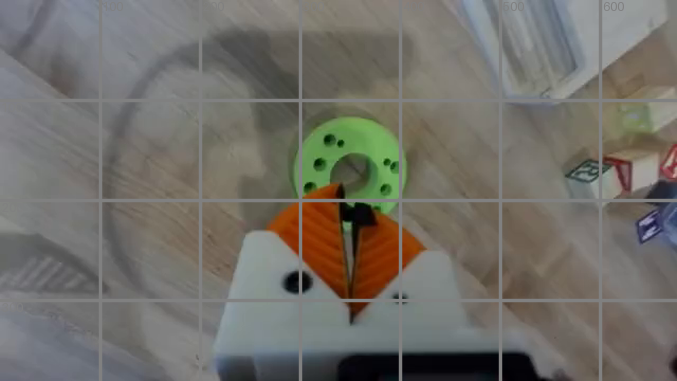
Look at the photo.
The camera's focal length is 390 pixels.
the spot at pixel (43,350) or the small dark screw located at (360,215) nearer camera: The small dark screw located at (360,215).
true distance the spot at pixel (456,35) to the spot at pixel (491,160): 11 centimeters.
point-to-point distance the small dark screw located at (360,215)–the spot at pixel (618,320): 42 centimeters.
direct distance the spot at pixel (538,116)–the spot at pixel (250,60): 25 centimeters.
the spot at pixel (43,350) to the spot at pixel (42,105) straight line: 18 centimeters.
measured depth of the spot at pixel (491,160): 34 centimeters.
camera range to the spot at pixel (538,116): 34 centimeters.
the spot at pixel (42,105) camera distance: 25 centimeters.
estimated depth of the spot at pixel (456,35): 30 centimeters.
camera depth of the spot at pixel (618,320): 44 centimeters.
